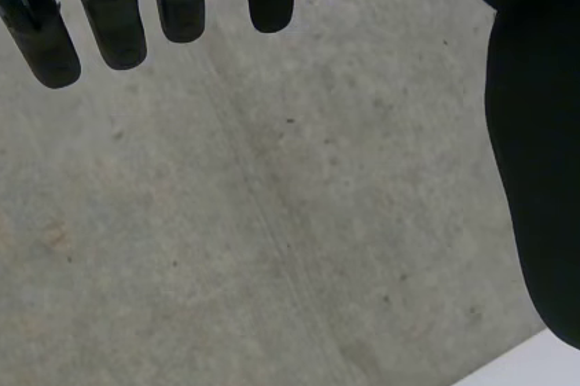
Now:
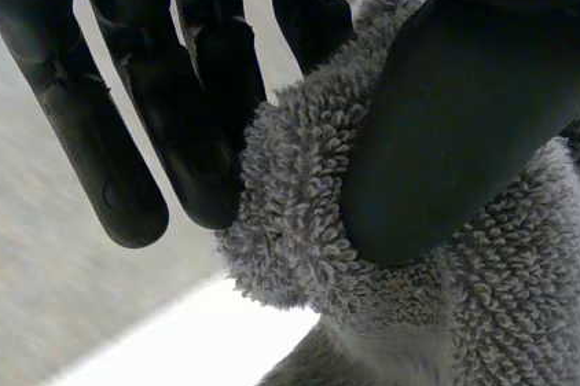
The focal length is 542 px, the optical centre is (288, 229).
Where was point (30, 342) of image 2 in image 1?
out of view
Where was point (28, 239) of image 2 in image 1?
out of view
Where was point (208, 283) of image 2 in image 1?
out of view
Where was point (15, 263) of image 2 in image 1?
out of view
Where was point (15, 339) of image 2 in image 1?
out of view
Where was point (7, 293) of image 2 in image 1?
out of view
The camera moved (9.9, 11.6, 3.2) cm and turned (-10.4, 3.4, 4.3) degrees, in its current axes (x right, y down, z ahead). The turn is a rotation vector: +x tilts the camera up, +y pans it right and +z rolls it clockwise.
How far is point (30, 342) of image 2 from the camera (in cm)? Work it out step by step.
In image 1: out of view, so can't triangulate
Depth by eye ≈ 65.3 cm
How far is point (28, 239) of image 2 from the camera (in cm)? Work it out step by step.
In image 1: out of view, so can't triangulate
Depth by eye ≈ 64.0 cm
